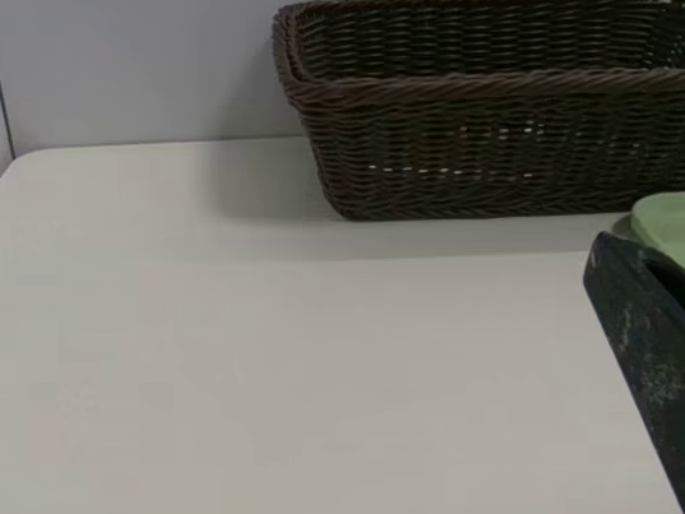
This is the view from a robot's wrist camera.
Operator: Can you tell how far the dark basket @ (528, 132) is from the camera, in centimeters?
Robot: 49 centimeters from the camera.
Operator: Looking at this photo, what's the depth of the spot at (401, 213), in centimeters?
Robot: It's roughly 53 centimeters from the lens.
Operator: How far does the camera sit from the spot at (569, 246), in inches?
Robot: Depth: 20 inches.
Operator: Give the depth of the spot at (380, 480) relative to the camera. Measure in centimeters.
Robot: Close to 33 centimeters.
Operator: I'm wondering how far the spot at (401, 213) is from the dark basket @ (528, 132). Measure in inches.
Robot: About 4 inches.
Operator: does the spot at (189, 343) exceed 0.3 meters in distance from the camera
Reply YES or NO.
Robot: YES
